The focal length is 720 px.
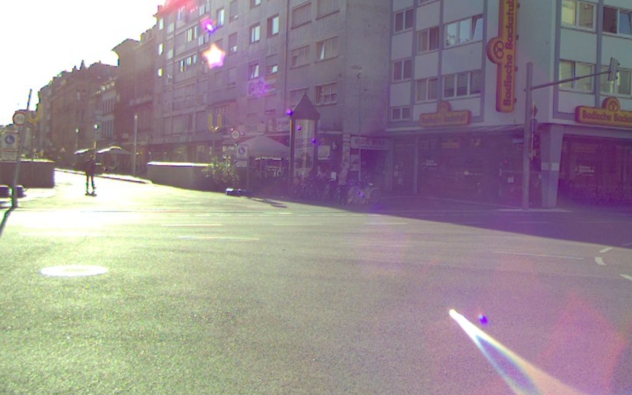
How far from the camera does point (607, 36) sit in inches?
1348

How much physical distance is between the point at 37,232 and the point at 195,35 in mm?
61678

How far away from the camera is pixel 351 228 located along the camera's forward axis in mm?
16833

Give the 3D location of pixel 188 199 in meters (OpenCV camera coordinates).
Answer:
(-4.68, 0.06, 26.66)

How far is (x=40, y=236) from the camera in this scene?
11848mm

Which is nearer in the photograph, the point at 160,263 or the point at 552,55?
the point at 160,263

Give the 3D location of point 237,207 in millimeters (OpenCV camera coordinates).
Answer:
(-2528, 296, 23449)

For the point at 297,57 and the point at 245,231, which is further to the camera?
the point at 297,57

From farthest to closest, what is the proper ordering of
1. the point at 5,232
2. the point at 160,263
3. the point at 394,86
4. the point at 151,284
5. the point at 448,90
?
the point at 394,86
the point at 448,90
the point at 5,232
the point at 160,263
the point at 151,284

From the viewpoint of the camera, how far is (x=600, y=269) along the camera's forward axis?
1077 cm

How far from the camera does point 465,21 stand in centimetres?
4103

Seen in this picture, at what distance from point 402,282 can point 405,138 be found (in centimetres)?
3792

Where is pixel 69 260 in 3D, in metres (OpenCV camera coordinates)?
(-3.14, 0.76, 9.37)

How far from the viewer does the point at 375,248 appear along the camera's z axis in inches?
474

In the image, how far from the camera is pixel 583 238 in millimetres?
17401

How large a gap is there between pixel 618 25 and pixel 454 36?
852 cm

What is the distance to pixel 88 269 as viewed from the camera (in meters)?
8.96

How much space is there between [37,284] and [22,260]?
160 cm

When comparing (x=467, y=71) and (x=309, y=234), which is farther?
(x=467, y=71)

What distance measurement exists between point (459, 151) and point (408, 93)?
18.8 feet

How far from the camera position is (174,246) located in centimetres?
1099

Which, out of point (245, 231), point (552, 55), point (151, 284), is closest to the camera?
point (151, 284)

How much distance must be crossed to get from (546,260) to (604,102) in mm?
25236
